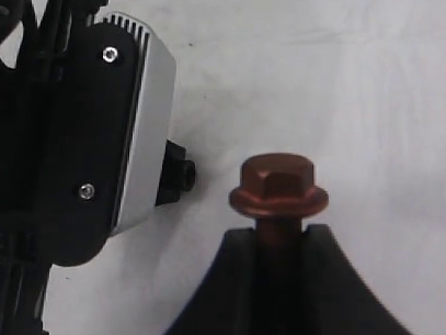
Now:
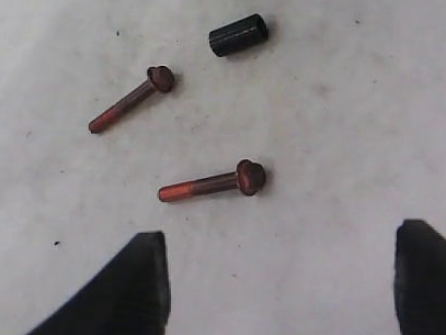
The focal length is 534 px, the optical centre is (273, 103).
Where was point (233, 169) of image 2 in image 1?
hidden
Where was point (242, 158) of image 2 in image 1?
hidden
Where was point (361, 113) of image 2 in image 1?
[192, 124]
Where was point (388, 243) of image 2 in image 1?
[212, 236]
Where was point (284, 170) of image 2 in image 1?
hidden
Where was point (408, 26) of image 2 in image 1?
[233, 51]
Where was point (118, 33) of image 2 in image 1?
out of view
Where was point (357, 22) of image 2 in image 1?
[191, 45]
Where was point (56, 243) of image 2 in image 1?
out of view
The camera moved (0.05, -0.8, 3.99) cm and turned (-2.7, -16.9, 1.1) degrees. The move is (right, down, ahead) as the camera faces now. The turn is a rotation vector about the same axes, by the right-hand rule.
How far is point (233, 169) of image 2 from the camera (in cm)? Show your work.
In image 1: hidden, so can't triangulate
Estimated depth ≈ 32.2 cm
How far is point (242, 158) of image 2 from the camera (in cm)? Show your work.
In image 1: hidden, so can't triangulate
Estimated depth ≈ 32.1 cm
